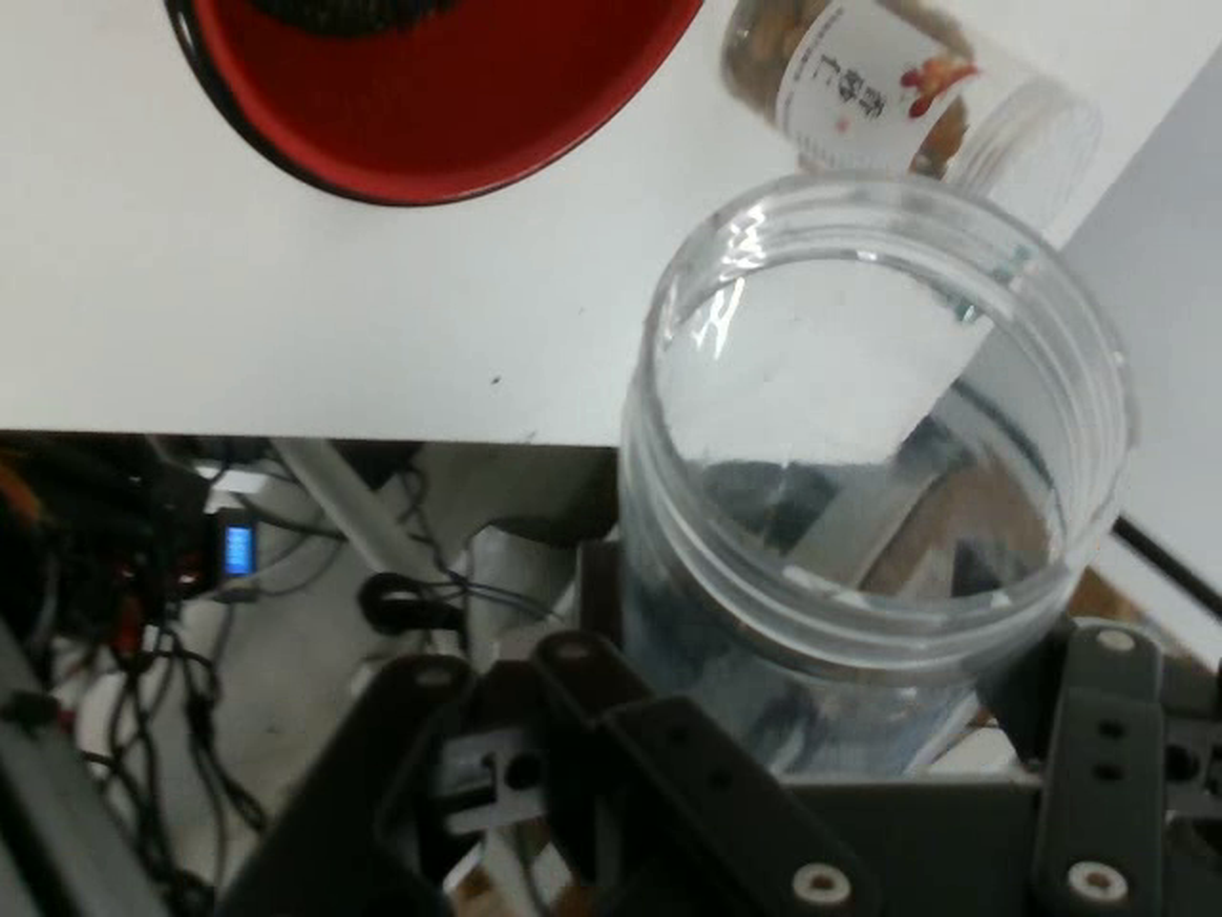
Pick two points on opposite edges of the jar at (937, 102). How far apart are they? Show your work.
True span ≈ 13.1 cm
Opposite edges: (723, 48), (1097, 143)
Apparent span = √((1097 - 723)² + (143 - 48)²) = 386 px
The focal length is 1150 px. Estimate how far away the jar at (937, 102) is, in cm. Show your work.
Depth = focal length · true span / apparent span = 1150 · 13.1 / 386 = 39.0 cm
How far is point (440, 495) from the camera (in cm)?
146.9
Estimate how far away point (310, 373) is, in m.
0.385
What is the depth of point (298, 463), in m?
1.032
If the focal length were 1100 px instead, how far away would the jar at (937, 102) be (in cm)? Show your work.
Depth = focal length · true span / apparent span = 1100 · 13.1 / 386 = 37.3 cm
